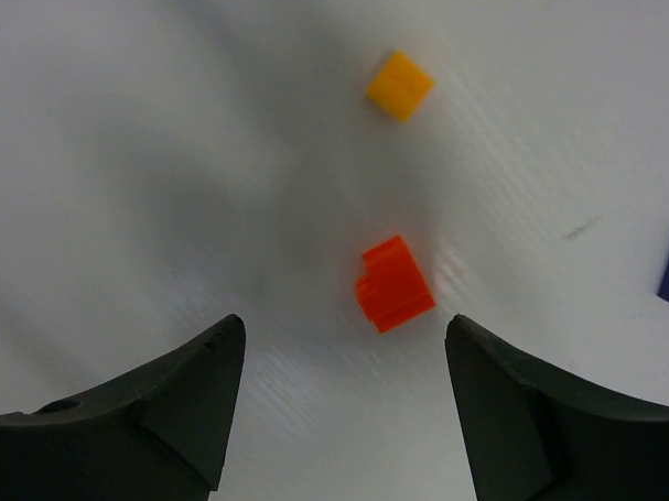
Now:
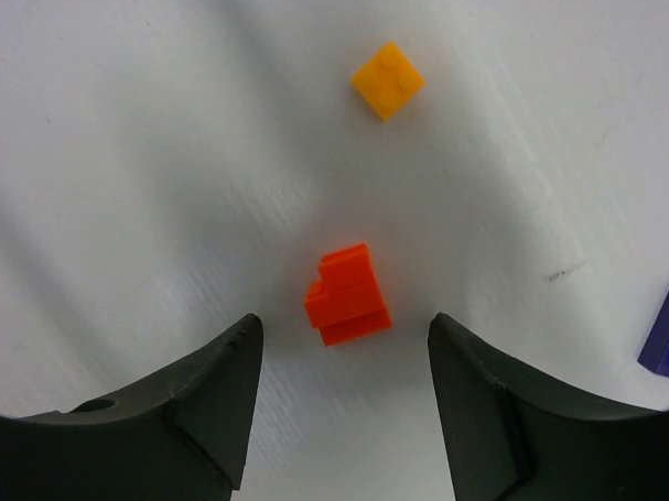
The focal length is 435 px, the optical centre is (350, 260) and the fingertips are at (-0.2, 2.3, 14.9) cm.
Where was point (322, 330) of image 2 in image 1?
[376, 321]
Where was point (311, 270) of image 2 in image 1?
[354, 268]
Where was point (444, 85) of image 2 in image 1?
[451, 81]
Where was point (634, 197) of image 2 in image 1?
[638, 151]
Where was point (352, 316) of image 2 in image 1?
[402, 305]
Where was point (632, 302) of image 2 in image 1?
[646, 244]
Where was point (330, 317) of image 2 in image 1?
[383, 309]
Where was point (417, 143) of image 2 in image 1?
[432, 138]
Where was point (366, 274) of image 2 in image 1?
[409, 266]
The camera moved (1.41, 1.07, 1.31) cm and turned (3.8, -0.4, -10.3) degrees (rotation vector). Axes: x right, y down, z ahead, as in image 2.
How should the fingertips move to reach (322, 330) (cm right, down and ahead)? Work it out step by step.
Match in image 1: (376, 321)
Lens distortion: small
Corrected for the turn = (376, 321) rotated by (-3.8, 0.4, 10.3) degrees = (365, 355)
Shift in x = 365 − 322 = 43 px
Pixels from centre = 365 − 350 = 15 px
Depth = (focal length × move right − pixels from centre × move ahead) / shift = (435 × 1.41 − 15 × 1.31) / 43 = (613.35 − 19.65) / 43 = 593.7 / 43 = 13.8 cm
Right of the camera = (x − centre x) × depth / focal length = (322 − 350) × 13.8 / 435 = -0.9 cm
Down from the camera = (y − centre y) × depth / focal length = (330 − 260) × 13.8 / 435 = 2.2 cm
Offset = (right, down, depth) − fingertips = (-0.9, 2.2, 13.8) − (-0.2, 2.3, 14.9) = (-0.7, -0.1, -1.1) cm
Would the fingertips close on that exact spot? yes
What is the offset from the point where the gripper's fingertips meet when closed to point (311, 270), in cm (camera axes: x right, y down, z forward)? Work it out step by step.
Match in image 1: (354, 268)
Lens distortion: small
Corrected for the turn = (354, 268) rotated by (-3.8, 0.4, 10.3) degrees = (353, 298)
Shift in x = 353 − 311 = 42 px
Pixels from centre = 353 − 350 = 3 px
Depth = (focal length × move right − pixels from centre × move ahead) / shift = (435 × 1.41 − 3 × 1.31) / 42 = (613.35 − 3.93) / 42 = 609.42 / 42 = 14.5 cm
Right of the camera = (x − centre x) × depth / focal length = (311 − 350) × 14.5 / 435 = -1.3 cm
Down from the camera = (y − centre y) × depth / focal length = (270 − 260) × 14.5 / 435 = 0.3 cm
Offset = (right, down, depth) − fingertips = (-1.3, 0.3, 14.5) − (-0.2, 2.3, 14.9) = (-1.1, -2.0, -0.4) cm
Would the fingertips close on that exact spot? maybe
